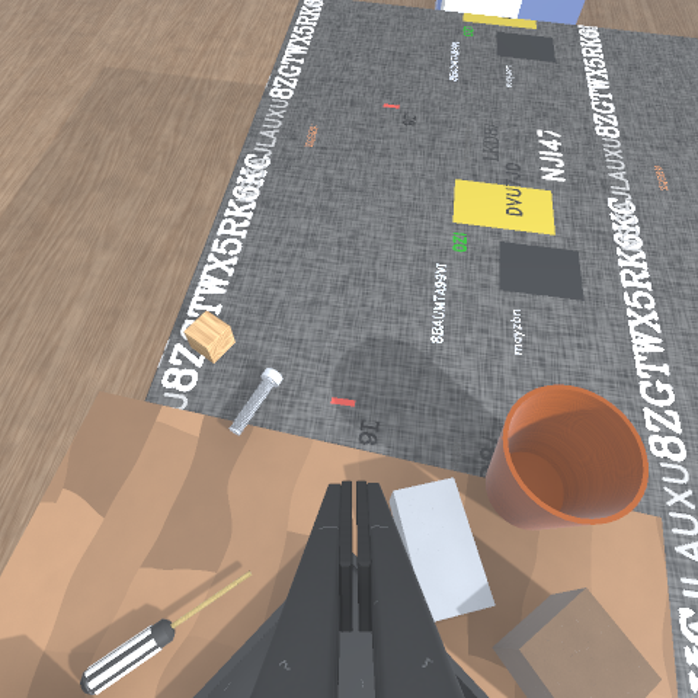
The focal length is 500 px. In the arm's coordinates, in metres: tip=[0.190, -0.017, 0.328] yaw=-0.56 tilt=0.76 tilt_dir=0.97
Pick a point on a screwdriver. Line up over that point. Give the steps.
Screwdriver: pixel (140, 649)
Spot straight below the gripper: (341, 592)
Error right in the image ≈ -0.118 m
Error up in the image ≈ -0.029 m
Image right, in the arm's axes = (cos(yaw), sin(yaw)) = (cos(-0.56), sin(-0.56)) = (0.847, -0.531)
Image up, in the arm's axes = (-sin(yaw), cos(yaw)) = (0.531, 0.847)
Move = error right × image right + error up × image up = -0.118 × (0.847, -0.531) + (-0.029) × (0.531, 0.847) = (-0.115, 0.038) m
Target = tip + move = (0.190, -0.017) + (-0.115, 0.038) = (0.075, 0.021) m
Distance to move = √((-0.115)² + 0.038²) = 0.121 m
Already lined up (within 0.02 m)? 0.121 ≥ 0.02, so no
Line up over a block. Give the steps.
Block: pixel (441, 548)
Spot straight below the gripper: (341, 592)
Error right in the image ≈ 0.062 m
Error up in the image ≈ 0.021 m
Image right, in the arm's axes = (cos(yaw), sin(yaw)) = (cos(-0.56), sin(-0.56)) = (0.847, -0.531)
Image up, in the arm's axes = (-sin(yaw), cos(yaw)) = (0.531, 0.847)
Move = error right × image right + error up × image up = 0.062 × (0.847, -0.531) + 0.021 × (0.531, 0.847) = (0.064, -0.015) m
Target = tip + move = (0.190, -0.017) + (0.064, -0.015) = (0.254, -0.032) m
Distance to move = √(0.064² + (-0.015)²) = 0.066 m
Already lined up (within 0.02 m)? 0.066 ≥ 0.02, so no
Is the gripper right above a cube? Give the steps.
Cube: pixel (210, 336)
Spot straight below the gripper: (341, 592)
Error right in the image ≈ -0.102 m
Error up in the image ≈ 0.180 m
Image right, in the arm's axes = (cos(yaw), sin(yaw)) = (cos(-0.56), sin(-0.56)) = (0.847, -0.531)
Image up, in the arm's axes = (-sin(yaw), cos(yaw)) = (0.531, 0.847)
Move = error right × image right + error up × image up = -0.102 × (0.847, -0.531) + 0.180 × (0.531, 0.847) = (0.009, 0.207) m
Target = tip + move = (0.190, -0.017) + (0.009, 0.207) = (0.199, 0.190) m
Distance to move = √(0.009² + 0.207²) = 0.207 m
Lined up (within 0.02 m)? 0.207 ≥ 0.02, so no
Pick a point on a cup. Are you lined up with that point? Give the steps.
Cup: pixel (566, 461)
Spot straight below the gripper: (341, 592)
Error right in the image ≈ 0.158 m
Error up in the image ≈ 0.079 m
Image right, in the arm's axes = (cos(yaw), sin(yaw)) = (cos(-0.56), sin(-0.56)) = (0.847, -0.531)
Image up, in the arm's axes = (-sin(yaw), cos(yaw)) = (0.531, 0.847)
Move = error right × image right + error up × image up = 0.158 × (0.847, -0.531) + 0.079 × (0.531, 0.847) = (0.176, -0.017) m
Target = tip + move = (0.190, -0.017) + (0.176, -0.017) = (0.366, -0.034) m
Distance to move = √(0.176² + (-0.017)²) = 0.177 m
Lined up (within 0.02 m)? 0.177 ≥ 0.02, so no
